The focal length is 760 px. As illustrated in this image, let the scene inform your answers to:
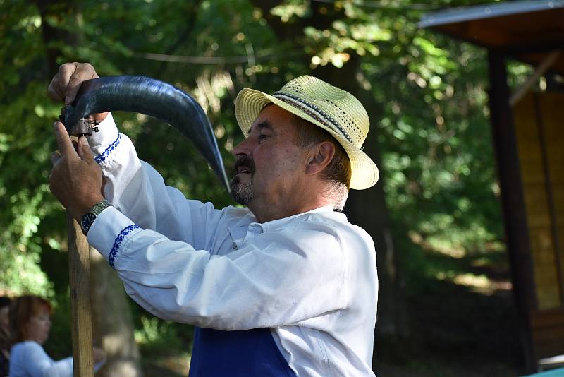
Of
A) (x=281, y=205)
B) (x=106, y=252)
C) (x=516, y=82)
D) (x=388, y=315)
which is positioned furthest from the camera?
(x=516, y=82)

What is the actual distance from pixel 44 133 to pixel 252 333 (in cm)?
475

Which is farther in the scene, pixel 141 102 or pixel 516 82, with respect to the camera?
pixel 516 82

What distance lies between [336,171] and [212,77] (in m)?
8.31

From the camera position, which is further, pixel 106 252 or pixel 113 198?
pixel 113 198

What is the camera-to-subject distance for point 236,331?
2023mm

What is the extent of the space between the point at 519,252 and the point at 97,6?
423cm

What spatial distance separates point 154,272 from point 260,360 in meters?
0.38

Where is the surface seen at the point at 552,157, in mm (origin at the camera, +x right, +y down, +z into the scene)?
(2705, -307, 7652)

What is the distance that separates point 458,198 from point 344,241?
460 inches

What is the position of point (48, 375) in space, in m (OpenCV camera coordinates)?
(-1.15, 0.92, 3.77)

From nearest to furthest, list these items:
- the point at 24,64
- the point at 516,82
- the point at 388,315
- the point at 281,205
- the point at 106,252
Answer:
the point at 106,252, the point at 281,205, the point at 24,64, the point at 388,315, the point at 516,82

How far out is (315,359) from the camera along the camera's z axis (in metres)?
2.01

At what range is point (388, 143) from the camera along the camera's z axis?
1166 cm

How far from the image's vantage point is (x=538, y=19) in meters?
6.32

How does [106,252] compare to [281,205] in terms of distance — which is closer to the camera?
[106,252]

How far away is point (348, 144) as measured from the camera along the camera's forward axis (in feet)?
7.32

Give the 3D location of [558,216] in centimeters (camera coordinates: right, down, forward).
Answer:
(278, 28, 769)

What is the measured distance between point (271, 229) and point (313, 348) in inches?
14.3

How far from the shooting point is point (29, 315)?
4.02 meters

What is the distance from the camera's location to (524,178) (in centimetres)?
732

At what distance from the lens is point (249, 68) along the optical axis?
31.4 feet

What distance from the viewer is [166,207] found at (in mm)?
2439
